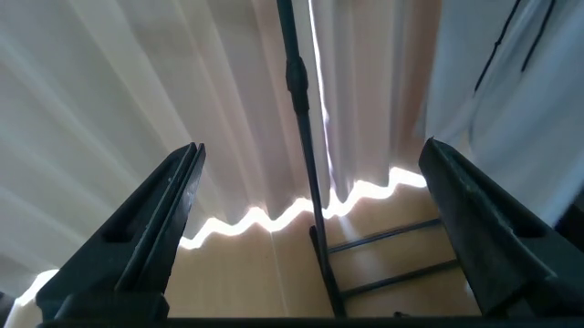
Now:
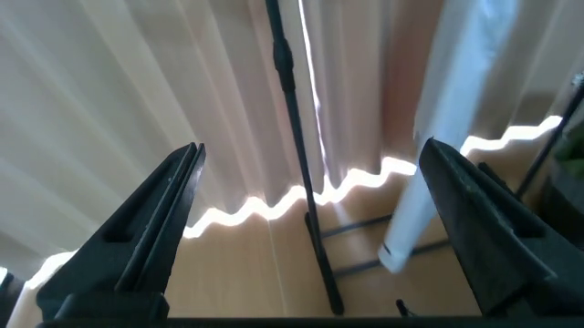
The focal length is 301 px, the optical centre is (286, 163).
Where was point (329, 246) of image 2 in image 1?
[336, 262]
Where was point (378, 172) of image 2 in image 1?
[386, 184]
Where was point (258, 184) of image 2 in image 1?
[260, 195]
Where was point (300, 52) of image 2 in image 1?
[311, 65]
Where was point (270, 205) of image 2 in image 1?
[272, 216]
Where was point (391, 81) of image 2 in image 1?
[404, 93]
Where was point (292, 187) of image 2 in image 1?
[296, 199]
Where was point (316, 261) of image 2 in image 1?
[321, 278]
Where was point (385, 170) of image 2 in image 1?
[393, 182]
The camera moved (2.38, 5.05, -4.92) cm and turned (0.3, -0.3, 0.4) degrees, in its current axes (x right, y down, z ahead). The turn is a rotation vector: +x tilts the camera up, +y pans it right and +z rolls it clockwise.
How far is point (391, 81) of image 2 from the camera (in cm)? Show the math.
Match in image 1: (404, 93)
Lens distortion: small
Without the rotation = (404, 93) rotated by (-0.3, 0.3, -0.4) degrees = (405, 94)
Shift in x = 405 - 391 = 14 px
Pixels from centre = 405 - 286 = 119 px
Depth = (focal length * move right - pixels from centre * move ahead) / shift = (301 * 2.38 - 119 * (-4.92)) / 14 = (716.38 - (-585.48)) / 14 = 1301.86 / 14 = 93.0 cm
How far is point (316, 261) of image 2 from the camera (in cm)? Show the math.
Match in image 1: (321, 278)
Lens distortion: small
Without the rotation = (321, 278) rotated by (-0.3, 0.3, -0.4) degrees = (323, 280)
Shift in y = 280 - 261 = 19 px
Pixels from centre = 280 - 163 = 117 px
Depth = (focal length * move down - pixels from centre * move ahead) / shift = (301 * 5.05 - 117 * (-4.92)) / 19 = (1520.05 - (-575.64)) / 19 = 2095.69 / 19 = 110.3 cm
